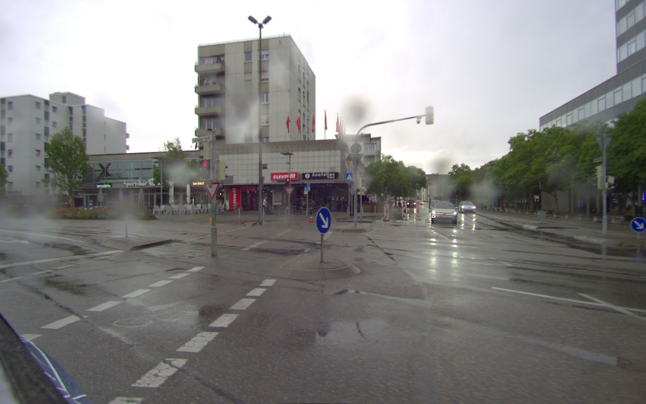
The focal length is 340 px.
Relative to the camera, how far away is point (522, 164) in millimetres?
48030

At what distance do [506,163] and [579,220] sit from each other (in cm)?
2673

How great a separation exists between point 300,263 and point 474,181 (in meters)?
51.0

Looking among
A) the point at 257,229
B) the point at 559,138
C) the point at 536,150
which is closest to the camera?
the point at 257,229

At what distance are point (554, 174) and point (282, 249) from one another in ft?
128

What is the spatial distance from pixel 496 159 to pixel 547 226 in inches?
1675

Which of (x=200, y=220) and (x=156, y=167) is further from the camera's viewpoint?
(x=156, y=167)

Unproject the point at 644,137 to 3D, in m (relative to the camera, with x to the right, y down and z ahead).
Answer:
(24.60, -4.65, 25.31)

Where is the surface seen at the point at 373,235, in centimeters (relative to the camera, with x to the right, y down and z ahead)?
(260, 156, 1563)

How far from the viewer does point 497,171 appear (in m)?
54.6

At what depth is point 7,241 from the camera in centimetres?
1440

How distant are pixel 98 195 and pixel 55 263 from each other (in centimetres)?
3975

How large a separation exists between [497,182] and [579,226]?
35808mm

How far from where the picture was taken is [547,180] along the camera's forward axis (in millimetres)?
45580

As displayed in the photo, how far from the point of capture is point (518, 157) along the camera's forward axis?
1933 inches

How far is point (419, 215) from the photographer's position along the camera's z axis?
28.1 m

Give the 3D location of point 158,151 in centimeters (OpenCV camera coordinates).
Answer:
(-1866, -562, 3937)

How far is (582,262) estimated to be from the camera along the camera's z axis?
872cm

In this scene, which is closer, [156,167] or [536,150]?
[156,167]

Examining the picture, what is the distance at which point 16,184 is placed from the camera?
58739 mm

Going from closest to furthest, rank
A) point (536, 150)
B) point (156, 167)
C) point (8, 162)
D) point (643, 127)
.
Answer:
point (643, 127), point (156, 167), point (536, 150), point (8, 162)

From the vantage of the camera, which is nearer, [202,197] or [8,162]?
[202,197]

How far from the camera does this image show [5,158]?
59.4 m
